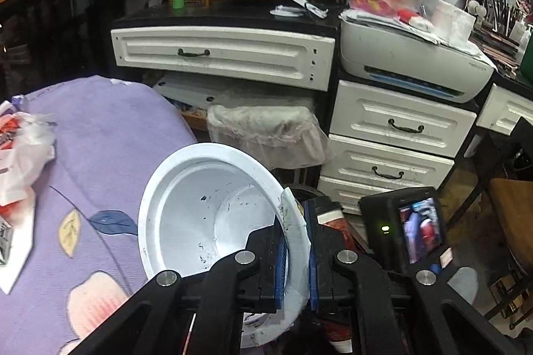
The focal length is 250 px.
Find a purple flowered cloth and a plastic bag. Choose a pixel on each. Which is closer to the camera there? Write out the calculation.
Purple flowered cloth: at (114, 130), depth ≈ 25.2 cm
Plastic bag: at (282, 137), depth ≈ 73.2 cm
Comparison: 25.2 < 73.2
Closer: purple flowered cloth
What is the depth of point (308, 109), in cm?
72.4
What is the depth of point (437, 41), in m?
0.476
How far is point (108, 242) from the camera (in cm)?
15.0
